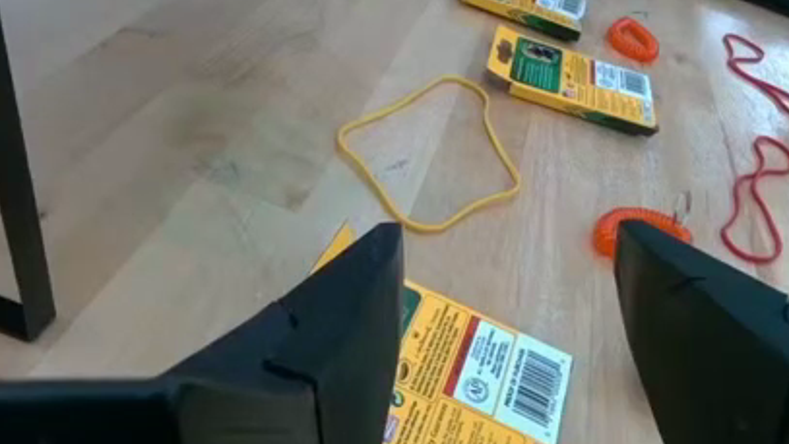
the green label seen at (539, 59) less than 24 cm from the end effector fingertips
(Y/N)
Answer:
N
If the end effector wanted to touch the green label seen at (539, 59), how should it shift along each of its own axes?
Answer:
5.1 cm to the right; 4.1 cm down; 31.7 cm forward
